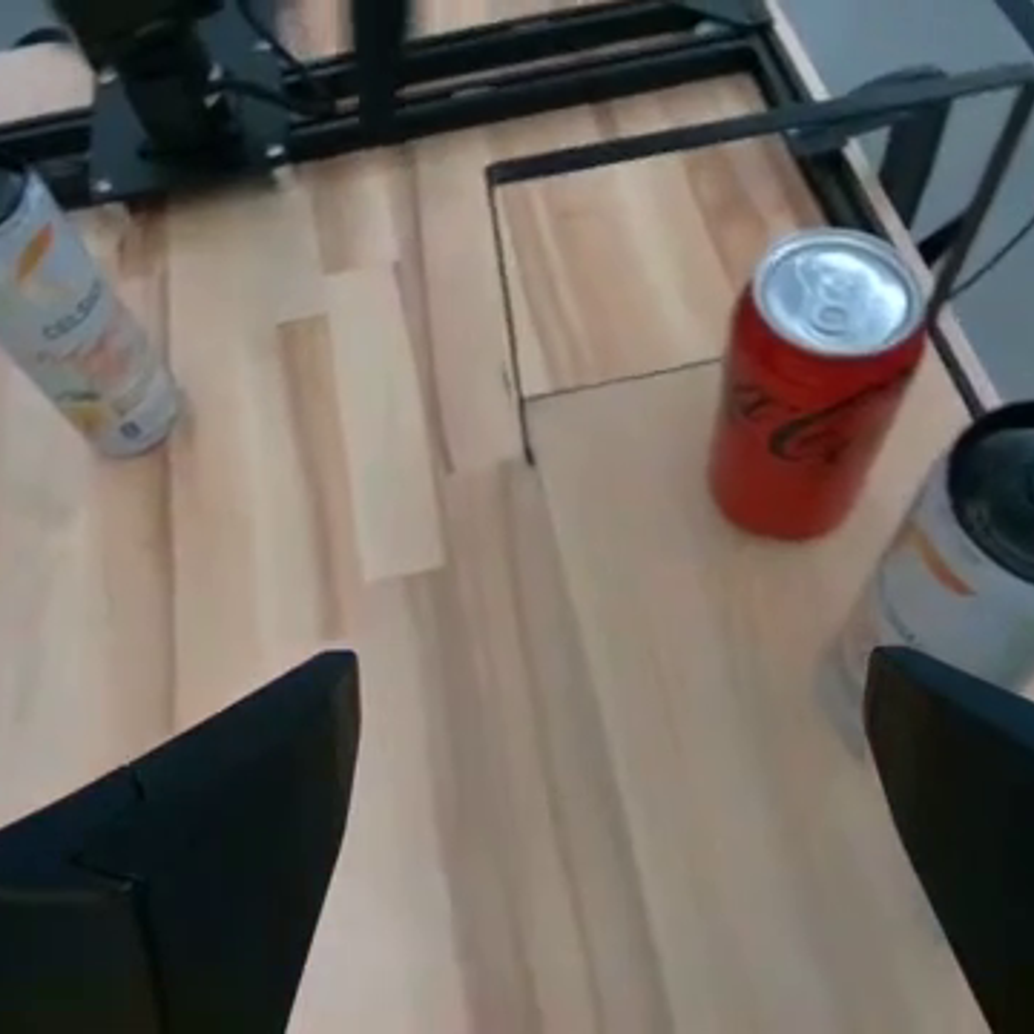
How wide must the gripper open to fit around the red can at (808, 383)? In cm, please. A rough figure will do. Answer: 6
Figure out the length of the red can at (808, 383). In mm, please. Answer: 127
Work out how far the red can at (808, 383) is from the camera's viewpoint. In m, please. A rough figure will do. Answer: 0.31
